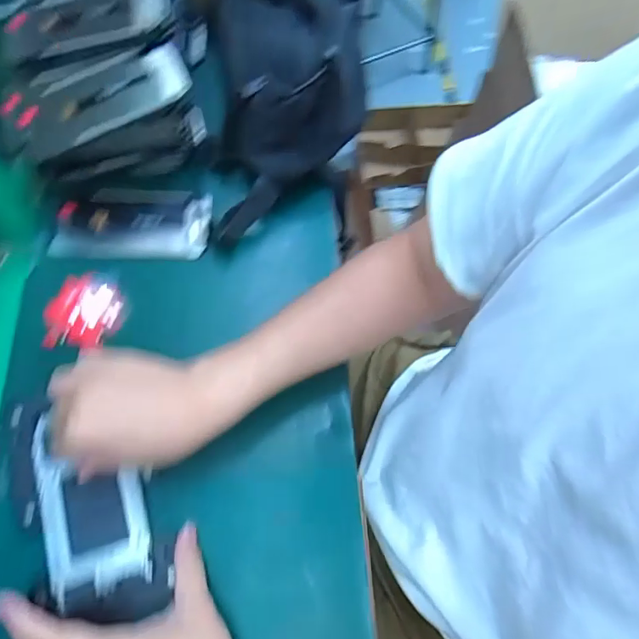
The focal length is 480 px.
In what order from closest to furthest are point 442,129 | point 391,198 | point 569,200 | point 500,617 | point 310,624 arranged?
1. point 569,200
2. point 500,617
3. point 310,624
4. point 391,198
5. point 442,129

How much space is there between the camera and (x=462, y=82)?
1803 mm

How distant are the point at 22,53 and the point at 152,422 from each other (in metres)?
0.389

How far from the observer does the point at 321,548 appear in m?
0.395

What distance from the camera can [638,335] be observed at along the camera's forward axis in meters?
0.210

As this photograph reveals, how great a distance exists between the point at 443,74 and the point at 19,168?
171.7 cm

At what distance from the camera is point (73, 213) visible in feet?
1.642

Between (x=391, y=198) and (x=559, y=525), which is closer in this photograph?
(x=559, y=525)

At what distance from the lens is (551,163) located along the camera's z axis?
0.883ft

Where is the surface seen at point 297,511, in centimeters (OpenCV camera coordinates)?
(-1.8, 16.1, 40.8)

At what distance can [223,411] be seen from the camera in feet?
1.188

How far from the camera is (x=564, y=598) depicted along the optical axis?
0.245 m

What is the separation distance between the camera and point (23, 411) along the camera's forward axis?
16.59 inches

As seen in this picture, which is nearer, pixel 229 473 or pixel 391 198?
pixel 229 473

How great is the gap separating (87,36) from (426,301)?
0.401 m

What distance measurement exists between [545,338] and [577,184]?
0.082 meters

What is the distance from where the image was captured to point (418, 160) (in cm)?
140.7

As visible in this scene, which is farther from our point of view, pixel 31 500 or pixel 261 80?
pixel 261 80

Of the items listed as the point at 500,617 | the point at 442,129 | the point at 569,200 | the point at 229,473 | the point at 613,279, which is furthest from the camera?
the point at 442,129

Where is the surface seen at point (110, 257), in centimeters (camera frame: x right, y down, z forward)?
(-21.2, -6.3, 49.1)

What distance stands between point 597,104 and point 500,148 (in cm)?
8.2

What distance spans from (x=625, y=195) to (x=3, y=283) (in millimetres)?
512

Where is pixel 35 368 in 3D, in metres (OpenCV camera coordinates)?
(-0.263, 0.045, 0.448)
